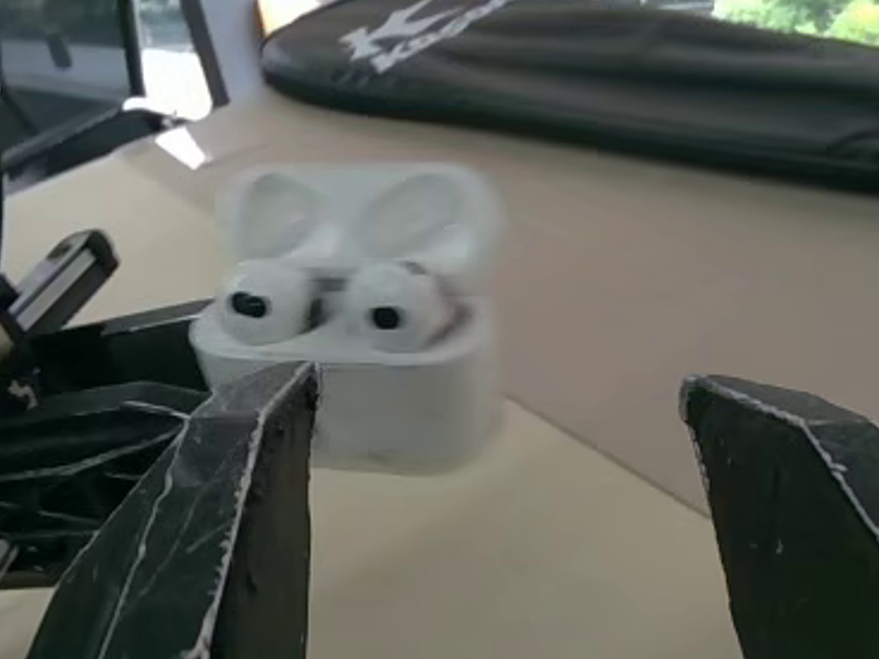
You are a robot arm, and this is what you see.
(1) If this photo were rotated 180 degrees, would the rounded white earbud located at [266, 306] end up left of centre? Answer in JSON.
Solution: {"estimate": "no"}
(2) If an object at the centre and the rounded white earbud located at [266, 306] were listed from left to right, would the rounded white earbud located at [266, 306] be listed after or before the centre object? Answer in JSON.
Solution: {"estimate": "before"}
